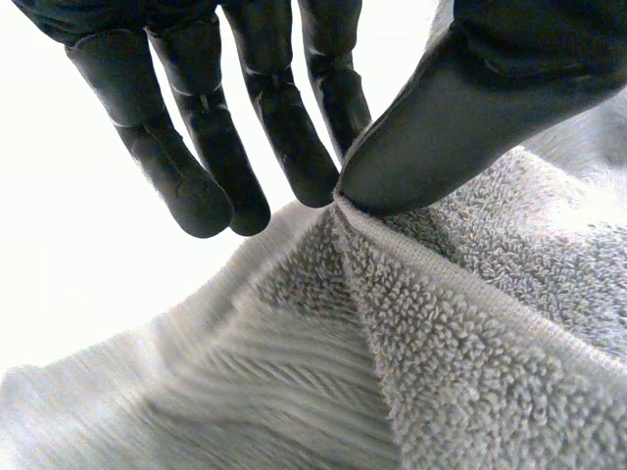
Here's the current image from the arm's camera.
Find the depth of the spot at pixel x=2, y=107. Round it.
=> 52 cm
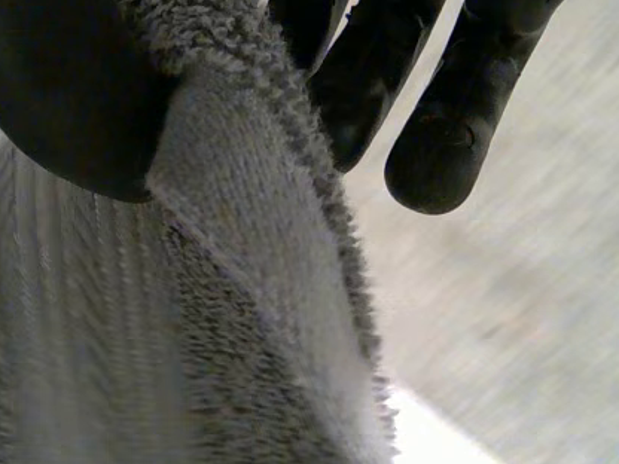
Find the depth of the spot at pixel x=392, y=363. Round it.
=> 62 cm
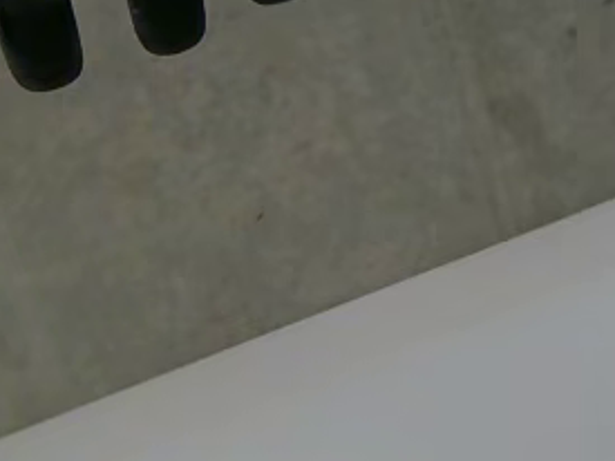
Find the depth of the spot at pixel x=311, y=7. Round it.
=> 74 cm
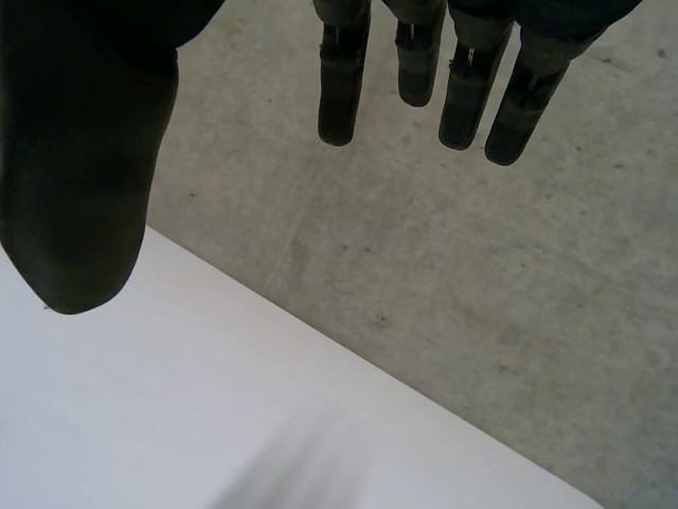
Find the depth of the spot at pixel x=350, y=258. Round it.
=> 70 cm
